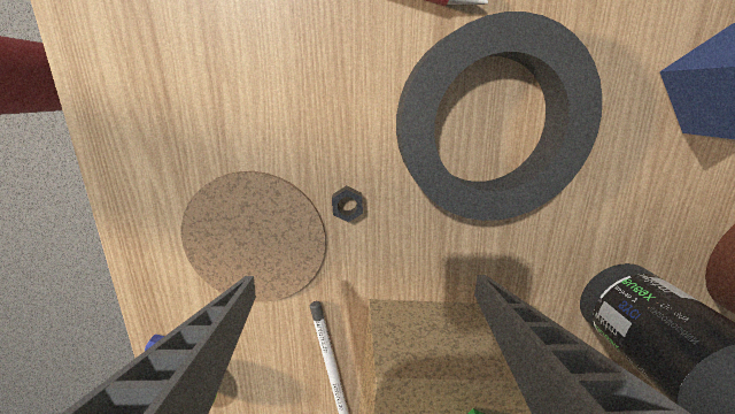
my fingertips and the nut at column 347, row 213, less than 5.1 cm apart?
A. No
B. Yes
A
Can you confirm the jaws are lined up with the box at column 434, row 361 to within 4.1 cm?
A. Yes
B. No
B
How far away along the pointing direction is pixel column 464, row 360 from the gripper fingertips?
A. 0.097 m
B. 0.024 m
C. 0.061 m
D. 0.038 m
D
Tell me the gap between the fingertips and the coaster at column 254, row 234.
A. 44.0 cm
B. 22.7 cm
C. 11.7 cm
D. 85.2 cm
C
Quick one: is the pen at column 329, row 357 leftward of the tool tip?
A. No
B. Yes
B
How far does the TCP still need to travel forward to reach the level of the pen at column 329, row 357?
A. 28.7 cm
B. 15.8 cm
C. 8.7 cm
C
